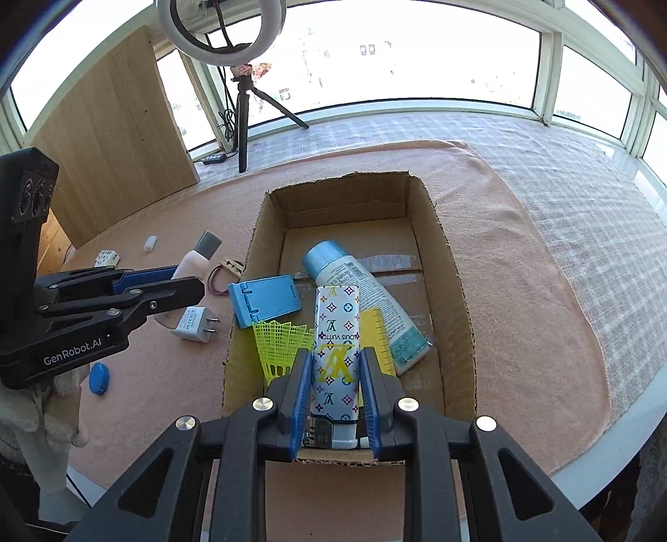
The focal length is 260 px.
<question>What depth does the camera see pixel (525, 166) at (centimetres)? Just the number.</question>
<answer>34.3</answer>
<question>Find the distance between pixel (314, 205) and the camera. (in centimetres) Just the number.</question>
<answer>28.9</answer>
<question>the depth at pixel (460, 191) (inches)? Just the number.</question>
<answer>12.4</answer>
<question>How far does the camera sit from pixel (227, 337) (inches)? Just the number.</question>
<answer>10.1</answer>
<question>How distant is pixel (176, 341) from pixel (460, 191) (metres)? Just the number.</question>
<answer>0.424</answer>
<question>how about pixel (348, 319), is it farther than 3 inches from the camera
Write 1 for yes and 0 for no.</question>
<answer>1</answer>
